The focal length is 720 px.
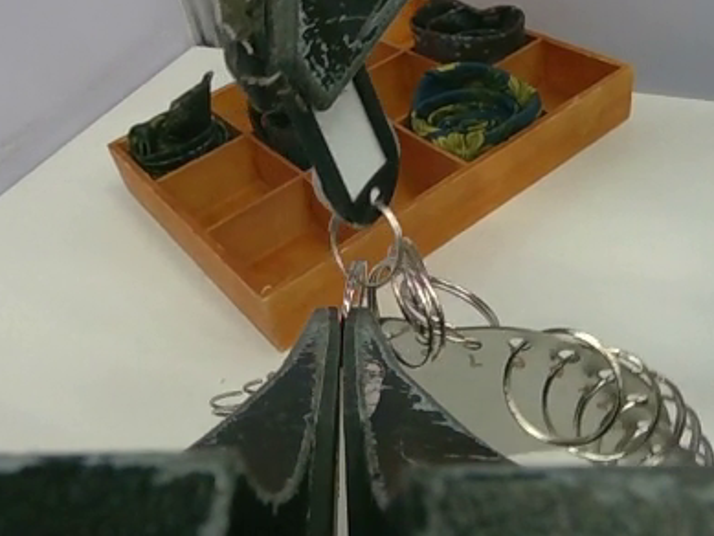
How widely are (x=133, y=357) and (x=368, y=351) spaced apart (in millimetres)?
399

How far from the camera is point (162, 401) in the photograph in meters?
0.448

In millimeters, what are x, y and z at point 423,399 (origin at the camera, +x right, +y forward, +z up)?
(9, 97, -17)

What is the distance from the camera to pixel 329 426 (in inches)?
3.54

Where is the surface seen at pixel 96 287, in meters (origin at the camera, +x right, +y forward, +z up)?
(-0.197, 0.540, -0.014)

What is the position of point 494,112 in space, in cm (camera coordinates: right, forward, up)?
(10.3, 53.0, 11.6)

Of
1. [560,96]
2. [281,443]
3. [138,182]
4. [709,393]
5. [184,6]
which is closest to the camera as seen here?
[281,443]

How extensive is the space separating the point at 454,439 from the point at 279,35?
2.50 inches

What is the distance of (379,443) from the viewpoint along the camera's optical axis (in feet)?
0.267

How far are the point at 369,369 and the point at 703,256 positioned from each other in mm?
416

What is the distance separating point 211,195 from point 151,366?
0.524 ft

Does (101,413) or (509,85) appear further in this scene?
(509,85)

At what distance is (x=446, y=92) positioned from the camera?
54.5 centimetres

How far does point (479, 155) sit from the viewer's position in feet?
1.660

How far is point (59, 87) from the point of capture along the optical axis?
72.1cm

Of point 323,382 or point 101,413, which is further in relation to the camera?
point 101,413

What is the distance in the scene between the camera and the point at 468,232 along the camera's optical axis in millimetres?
515

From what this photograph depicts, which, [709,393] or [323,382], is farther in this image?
[709,393]

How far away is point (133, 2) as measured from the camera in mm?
779

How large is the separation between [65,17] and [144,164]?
259 mm

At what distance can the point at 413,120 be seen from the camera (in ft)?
1.750

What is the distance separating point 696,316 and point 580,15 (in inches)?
13.55

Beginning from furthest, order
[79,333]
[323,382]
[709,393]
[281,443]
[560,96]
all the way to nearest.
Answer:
[560,96], [79,333], [709,393], [323,382], [281,443]
